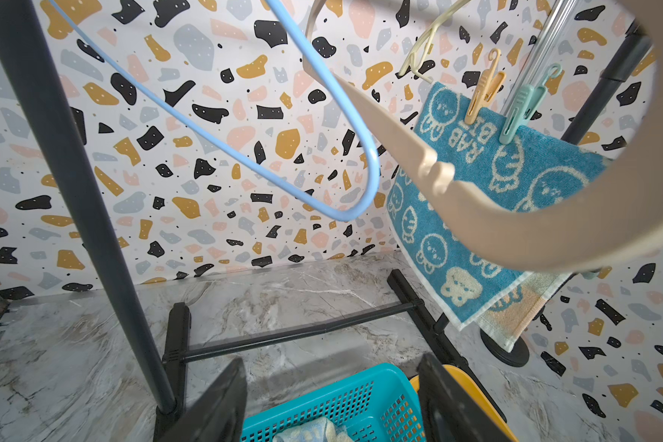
### Question for the scene: gripper goes 50 cm ahead in its facing direction — is the teal rabbit-print terry towel seen at [527, 174] still beyond it?
No.

### How should I move — left/right, up/down — so the gripper aims at the teal rabbit-print terry towel seen at [527, 174]? Answer in a sentence.
You point straight at the teal rabbit-print terry towel seen at [527, 174] after moving 22.1 cm to the right and 0.7 cm up.

